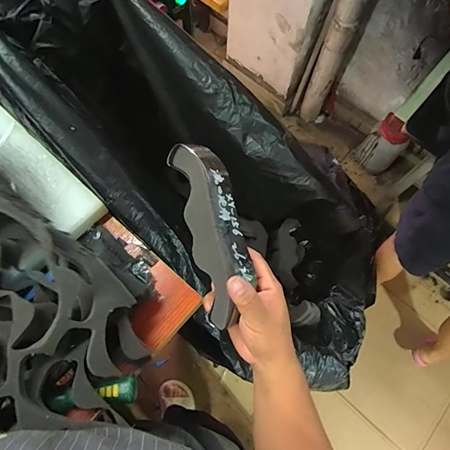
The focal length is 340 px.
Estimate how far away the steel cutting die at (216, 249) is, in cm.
35.6
